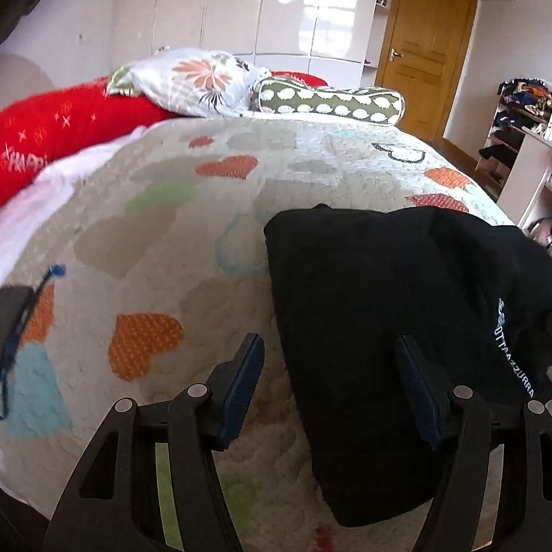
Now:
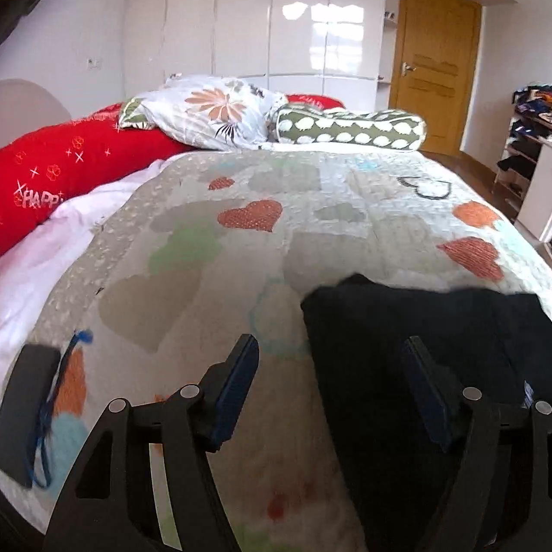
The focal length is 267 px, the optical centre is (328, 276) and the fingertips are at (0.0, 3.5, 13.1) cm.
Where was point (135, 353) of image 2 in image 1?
[105, 281]
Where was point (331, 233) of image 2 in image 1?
[302, 181]
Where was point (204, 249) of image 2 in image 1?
[179, 194]
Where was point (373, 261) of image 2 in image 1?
[341, 203]
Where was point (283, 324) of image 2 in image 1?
[248, 250]
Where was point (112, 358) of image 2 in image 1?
[81, 288]
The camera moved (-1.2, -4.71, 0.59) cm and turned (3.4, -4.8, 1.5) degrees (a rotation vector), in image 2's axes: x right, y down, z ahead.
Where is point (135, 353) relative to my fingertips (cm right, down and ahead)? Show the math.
In image 1: (105, 281)
Lens distortion: too large to triangulate
Estimated depth ≈ 17.8 cm
Right of the camera ≈ -16.6 cm
Down from the camera ≈ 6.6 cm
From the fingertips = (right, down, depth) - fingertips = (-16.6, 6.6, 17.8) - (0.0, 3.5, 13.1) = (-16.6, 3.1, 4.7) cm
Between the fingers? no
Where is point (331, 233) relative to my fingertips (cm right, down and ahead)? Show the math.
In image 1: (302, 181)
Lens distortion: too large to triangulate
Estimated depth ≈ 32.3 cm
Right of the camera = (x - centre x) * depth / focal length = (331 - 328) * 32.3 / 267 = 0.4 cm
Down from the camera = (y - centre y) * depth / focal length = (233 - 276) * 32.3 / 267 = -5.2 cm
From the fingertips = (right, down, depth) - fingertips = (0.4, -5.2, 32.3) - (0.0, 3.5, 13.1) = (0.4, -8.7, 19.2) cm
Between the fingers? no
